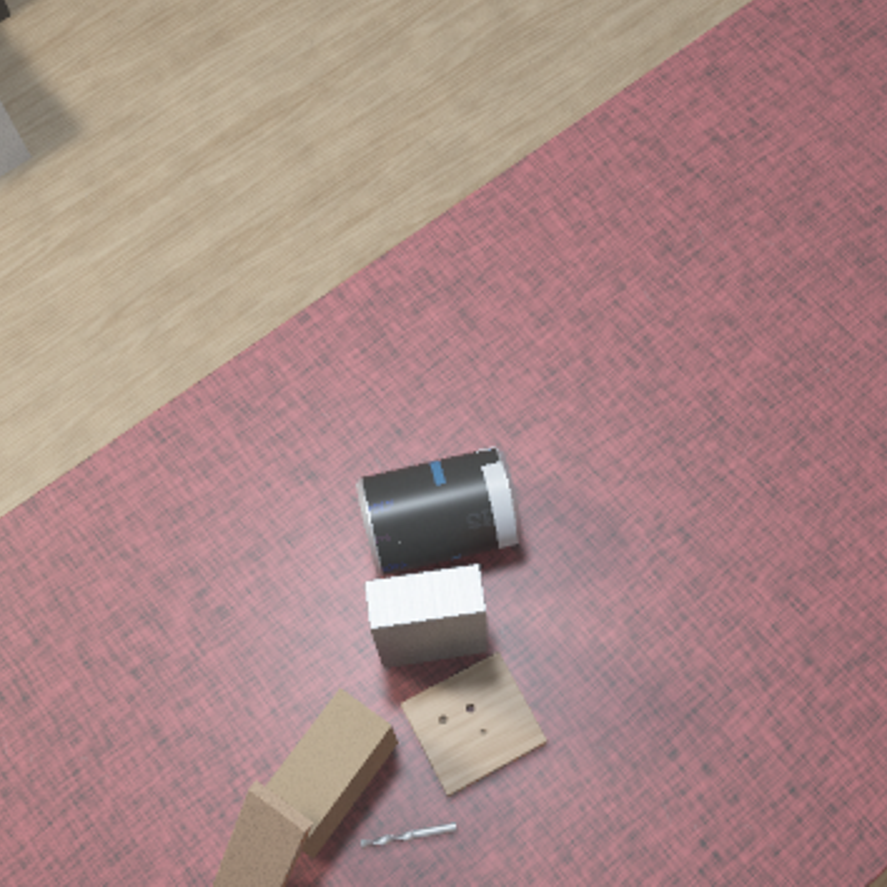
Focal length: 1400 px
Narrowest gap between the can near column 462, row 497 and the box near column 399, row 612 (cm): 2.7
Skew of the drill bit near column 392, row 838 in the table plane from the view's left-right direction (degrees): 9
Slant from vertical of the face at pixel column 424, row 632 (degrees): 1
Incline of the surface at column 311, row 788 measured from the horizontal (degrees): 0
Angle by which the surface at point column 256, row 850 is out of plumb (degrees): 34
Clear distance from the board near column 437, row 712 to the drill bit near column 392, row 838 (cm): 1.8
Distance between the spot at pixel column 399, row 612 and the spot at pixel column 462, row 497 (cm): 11.2
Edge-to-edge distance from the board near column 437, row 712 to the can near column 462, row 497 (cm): 7.3
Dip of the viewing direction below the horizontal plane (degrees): 68
